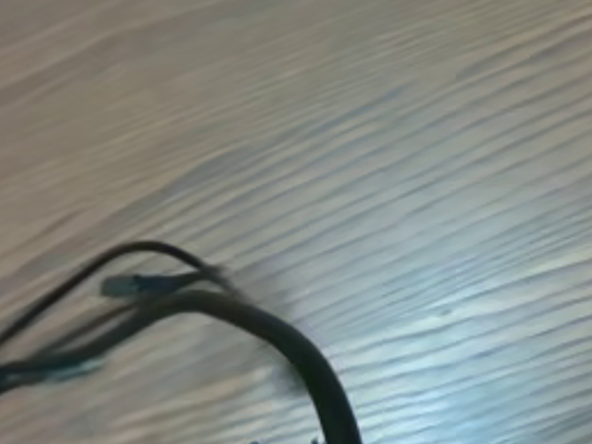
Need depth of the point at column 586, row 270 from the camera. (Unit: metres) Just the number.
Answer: 0.354
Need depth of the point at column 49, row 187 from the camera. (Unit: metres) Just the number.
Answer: 0.444
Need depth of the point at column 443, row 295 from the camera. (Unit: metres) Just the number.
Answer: 0.369
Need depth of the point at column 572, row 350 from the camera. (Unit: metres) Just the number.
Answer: 0.345
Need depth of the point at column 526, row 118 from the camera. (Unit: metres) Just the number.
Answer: 0.385
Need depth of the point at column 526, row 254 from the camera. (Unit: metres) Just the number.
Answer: 0.364
